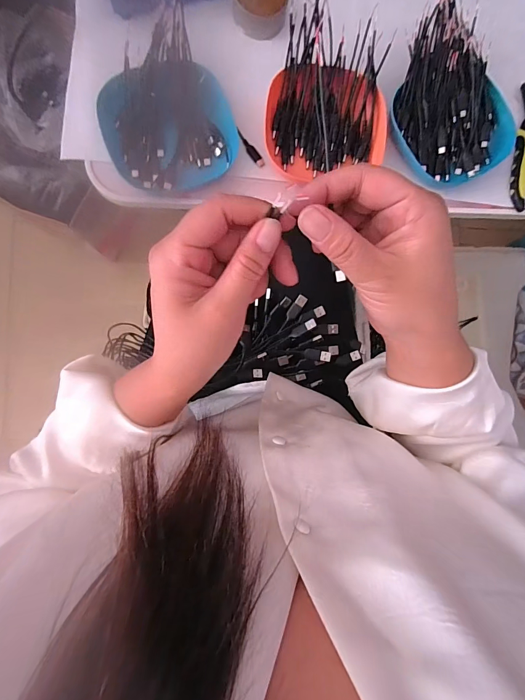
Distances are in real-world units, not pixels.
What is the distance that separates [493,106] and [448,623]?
52.8 centimetres

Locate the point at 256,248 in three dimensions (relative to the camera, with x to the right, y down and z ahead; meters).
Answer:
(-0.003, -0.058, 0.199)

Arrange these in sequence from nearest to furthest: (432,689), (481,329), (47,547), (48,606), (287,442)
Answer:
(432,689)
(48,606)
(47,547)
(287,442)
(481,329)

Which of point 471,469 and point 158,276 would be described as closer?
point 158,276

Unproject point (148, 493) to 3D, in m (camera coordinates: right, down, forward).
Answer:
(-0.069, 0.086, 0.212)

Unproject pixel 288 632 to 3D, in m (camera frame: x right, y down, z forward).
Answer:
(0.013, 0.139, 0.173)

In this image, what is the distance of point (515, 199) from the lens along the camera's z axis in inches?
17.26

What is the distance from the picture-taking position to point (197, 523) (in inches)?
7.96

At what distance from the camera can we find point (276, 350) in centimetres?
46.5

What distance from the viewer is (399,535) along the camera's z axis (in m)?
0.201

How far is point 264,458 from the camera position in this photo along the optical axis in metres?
0.260

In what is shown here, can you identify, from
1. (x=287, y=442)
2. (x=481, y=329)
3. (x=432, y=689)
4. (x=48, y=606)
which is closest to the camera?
(x=432, y=689)

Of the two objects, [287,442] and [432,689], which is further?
[287,442]

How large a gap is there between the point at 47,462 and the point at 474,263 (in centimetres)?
104.1

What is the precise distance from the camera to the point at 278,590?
0.185m

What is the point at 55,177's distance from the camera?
2.108 feet

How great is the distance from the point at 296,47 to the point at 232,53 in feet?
0.260

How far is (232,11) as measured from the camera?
1.356 ft

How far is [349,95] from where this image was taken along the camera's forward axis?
409 mm

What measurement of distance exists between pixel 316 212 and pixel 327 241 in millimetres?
17

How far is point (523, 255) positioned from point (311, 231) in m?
0.872

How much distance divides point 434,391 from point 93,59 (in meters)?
0.513

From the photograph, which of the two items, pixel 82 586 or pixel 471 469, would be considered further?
pixel 471 469
